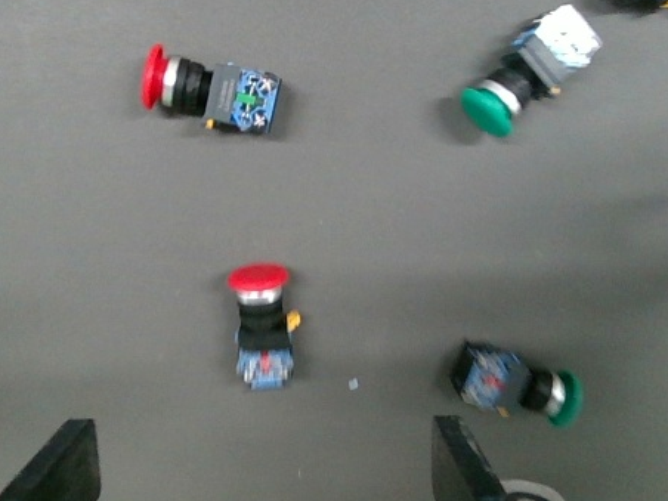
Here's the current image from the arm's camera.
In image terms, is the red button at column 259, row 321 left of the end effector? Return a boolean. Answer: true
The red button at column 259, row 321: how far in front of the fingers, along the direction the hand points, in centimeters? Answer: The red button at column 259, row 321 lies ahead of the gripper tips, along the gripper axis, by 20 cm.
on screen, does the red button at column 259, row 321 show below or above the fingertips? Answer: The red button at column 259, row 321 appears above the fingertips in the image.
